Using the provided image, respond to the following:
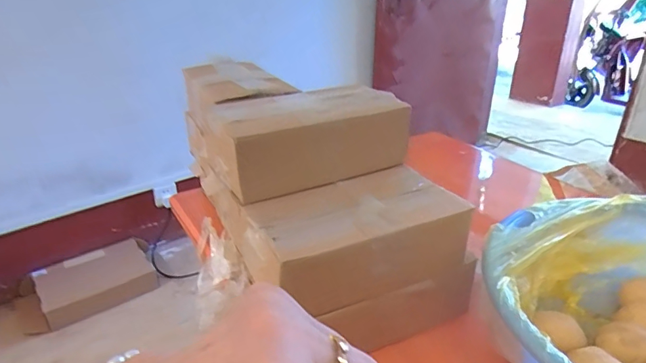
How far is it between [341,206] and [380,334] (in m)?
0.134

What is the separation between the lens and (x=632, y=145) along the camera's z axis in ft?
6.749

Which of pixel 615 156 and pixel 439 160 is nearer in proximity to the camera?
pixel 439 160

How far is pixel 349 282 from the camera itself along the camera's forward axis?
396 mm

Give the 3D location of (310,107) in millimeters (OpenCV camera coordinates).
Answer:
(-13, -78, 465)

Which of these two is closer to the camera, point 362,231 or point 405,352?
point 362,231

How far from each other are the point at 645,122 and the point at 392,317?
2.133 metres

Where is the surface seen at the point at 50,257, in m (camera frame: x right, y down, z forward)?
(-0.924, 0.258, 1.502)

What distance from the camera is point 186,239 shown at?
1.816 metres

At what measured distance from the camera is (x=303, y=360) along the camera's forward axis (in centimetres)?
15.4

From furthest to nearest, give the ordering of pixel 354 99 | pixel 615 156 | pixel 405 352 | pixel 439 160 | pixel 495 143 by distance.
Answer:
pixel 495 143, pixel 615 156, pixel 439 160, pixel 354 99, pixel 405 352

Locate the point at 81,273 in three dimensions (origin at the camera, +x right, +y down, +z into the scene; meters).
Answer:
(-0.862, 0.329, 1.576)

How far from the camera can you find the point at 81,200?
154.7 cm

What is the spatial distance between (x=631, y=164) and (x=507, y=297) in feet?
7.122

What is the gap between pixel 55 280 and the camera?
5.034 feet

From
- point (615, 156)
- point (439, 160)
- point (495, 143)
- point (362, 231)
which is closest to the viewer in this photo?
point (362, 231)

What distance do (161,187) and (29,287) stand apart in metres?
0.539

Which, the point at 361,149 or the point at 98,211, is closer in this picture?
the point at 361,149

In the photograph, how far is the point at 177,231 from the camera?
1.799 m

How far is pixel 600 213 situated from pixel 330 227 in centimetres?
30.4

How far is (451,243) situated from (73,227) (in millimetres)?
1473

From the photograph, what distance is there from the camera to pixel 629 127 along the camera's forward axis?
2.065 m

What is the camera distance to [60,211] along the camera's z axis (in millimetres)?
1509
